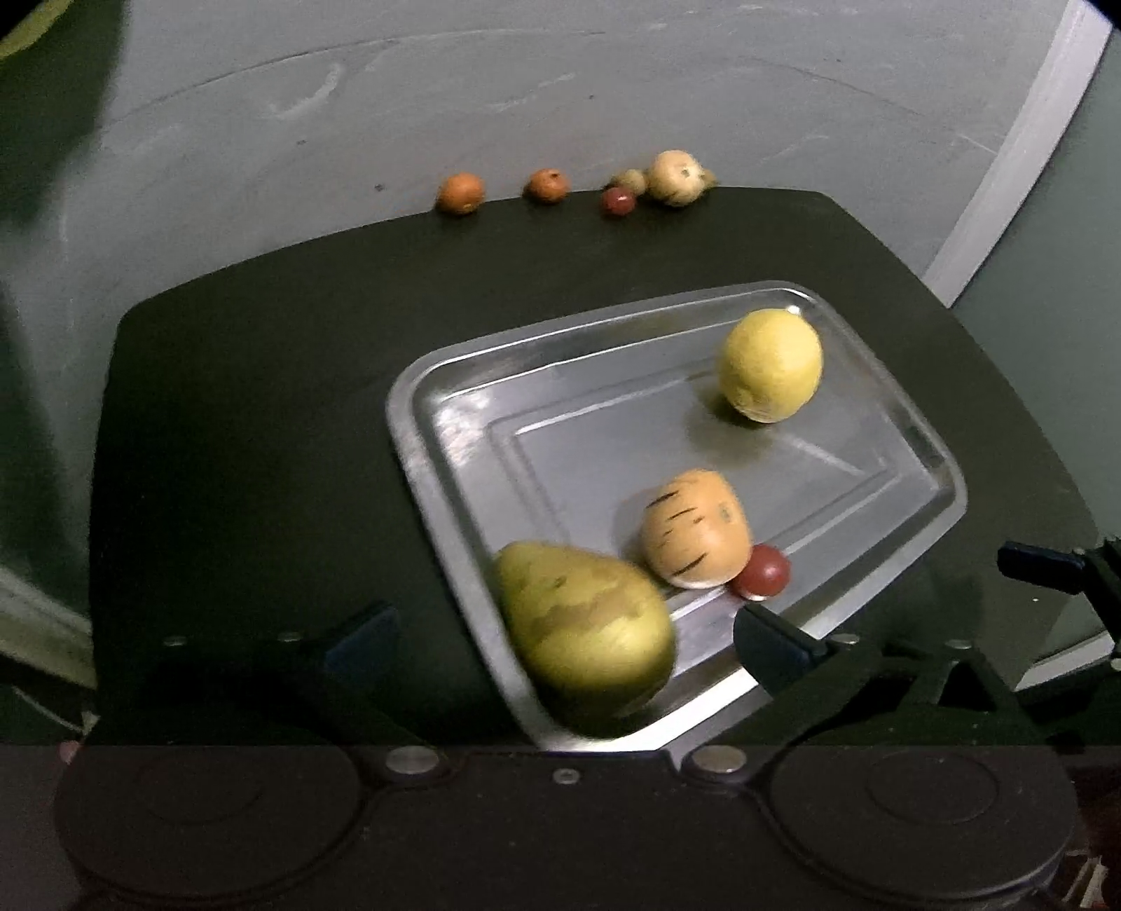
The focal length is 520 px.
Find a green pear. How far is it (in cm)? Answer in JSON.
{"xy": [585, 627], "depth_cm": 14.0}
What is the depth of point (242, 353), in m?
0.24
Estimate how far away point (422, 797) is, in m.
0.05
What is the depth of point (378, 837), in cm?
4.3
